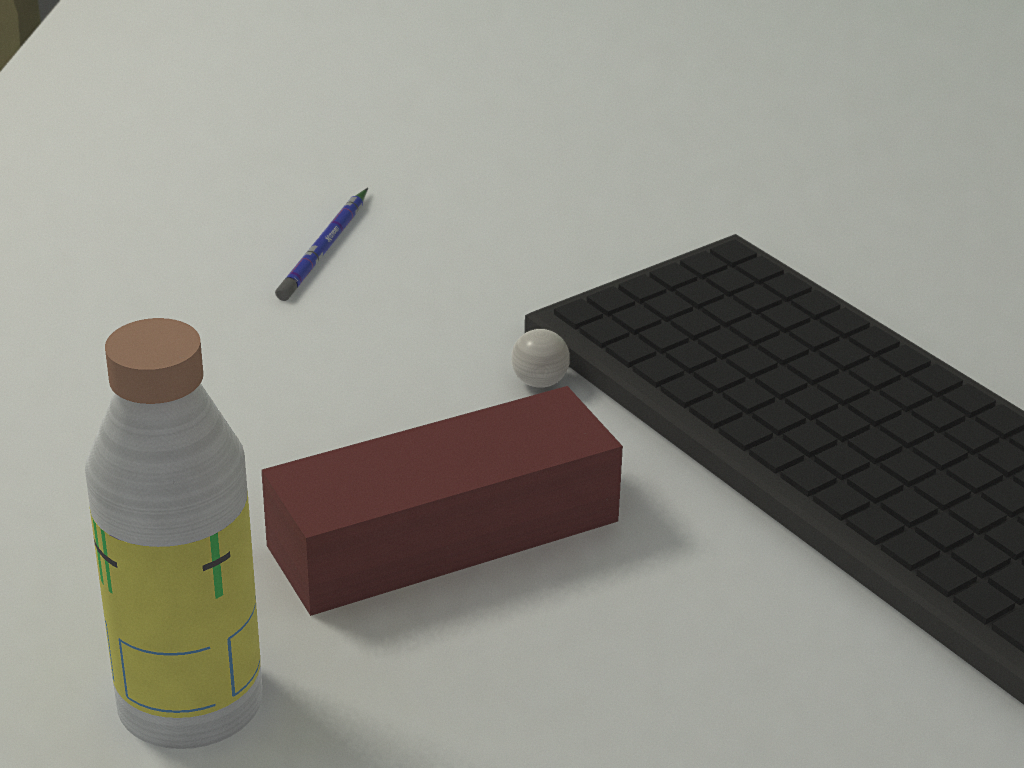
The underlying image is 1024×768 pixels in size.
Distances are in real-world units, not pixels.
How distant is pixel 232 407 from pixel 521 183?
0.24m

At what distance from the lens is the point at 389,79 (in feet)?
3.71

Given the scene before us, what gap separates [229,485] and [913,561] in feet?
0.90

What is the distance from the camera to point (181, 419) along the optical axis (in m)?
0.62

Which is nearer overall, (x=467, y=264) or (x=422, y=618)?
(x=422, y=618)

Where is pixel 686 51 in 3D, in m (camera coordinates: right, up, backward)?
(0.104, 0.199, -1.170)

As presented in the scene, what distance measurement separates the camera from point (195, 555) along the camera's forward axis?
25.18 inches

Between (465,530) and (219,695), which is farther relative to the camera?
(465,530)

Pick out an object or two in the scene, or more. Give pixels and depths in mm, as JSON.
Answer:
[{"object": "block", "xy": [440, 498], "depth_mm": 744}, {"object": "ball", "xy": [540, 358], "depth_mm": 857}]

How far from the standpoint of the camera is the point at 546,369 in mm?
858

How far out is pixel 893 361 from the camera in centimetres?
86.5

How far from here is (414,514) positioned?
742 millimetres

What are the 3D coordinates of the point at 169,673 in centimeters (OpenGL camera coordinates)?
(-11.7, -9.8, -66.5)

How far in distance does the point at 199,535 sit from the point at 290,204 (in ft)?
1.31

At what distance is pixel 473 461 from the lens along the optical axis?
76.4cm

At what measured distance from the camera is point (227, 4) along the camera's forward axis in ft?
3.99

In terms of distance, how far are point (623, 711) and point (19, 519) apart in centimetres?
26.2

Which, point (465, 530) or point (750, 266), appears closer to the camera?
point (465, 530)
